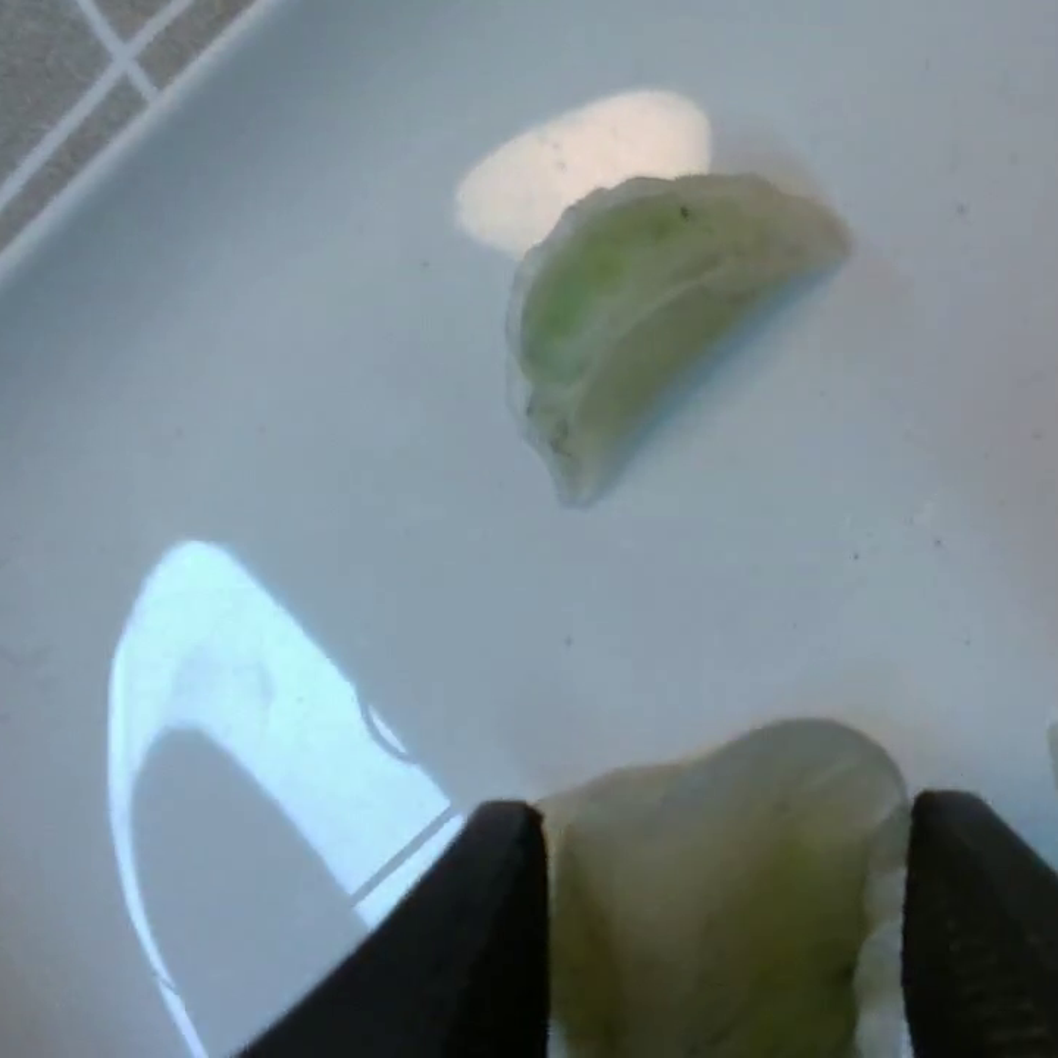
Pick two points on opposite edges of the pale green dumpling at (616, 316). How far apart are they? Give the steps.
Actual span ≈ 4.1 cm
Opposite edges: (521, 408), (761, 179)
Apparent span = √((761 − 521)² + (408 − 179)²) = 332 px
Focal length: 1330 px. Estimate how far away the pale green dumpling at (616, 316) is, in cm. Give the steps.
Distance from the camera = focal length × actual span ÷ apparent span = 1330 × 4.1 ÷ 332 = 16.4 cm
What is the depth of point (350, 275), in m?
0.183
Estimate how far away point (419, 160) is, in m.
0.177
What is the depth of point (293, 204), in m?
0.181
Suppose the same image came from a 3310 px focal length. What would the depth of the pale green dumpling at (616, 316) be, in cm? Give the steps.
Distance from the camera = focal length × actual span ÷ apparent span = 3310 × 4.1 ÷ 332 = 40.9 cm
